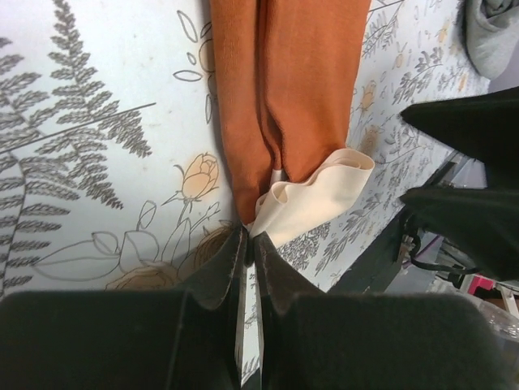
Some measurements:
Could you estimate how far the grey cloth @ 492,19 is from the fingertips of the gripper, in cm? ~30.9 cm
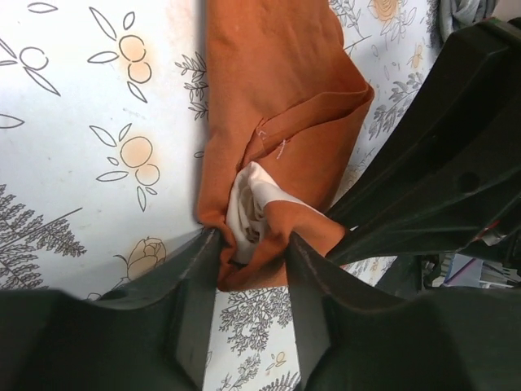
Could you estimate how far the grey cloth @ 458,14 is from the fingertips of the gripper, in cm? ~27.6 cm
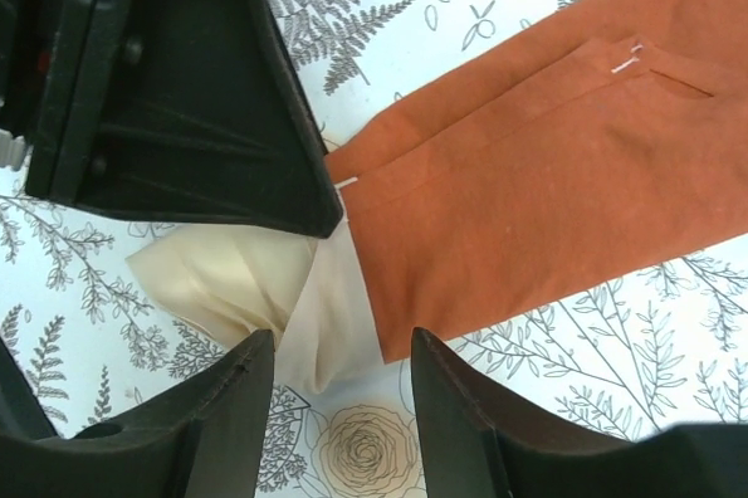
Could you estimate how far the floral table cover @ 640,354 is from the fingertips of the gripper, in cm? ~11.3 cm
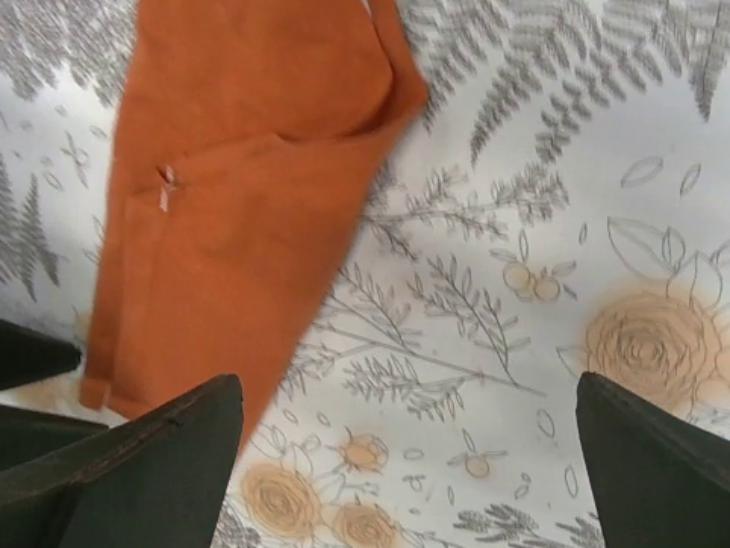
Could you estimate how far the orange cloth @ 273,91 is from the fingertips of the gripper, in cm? ~11.0 cm
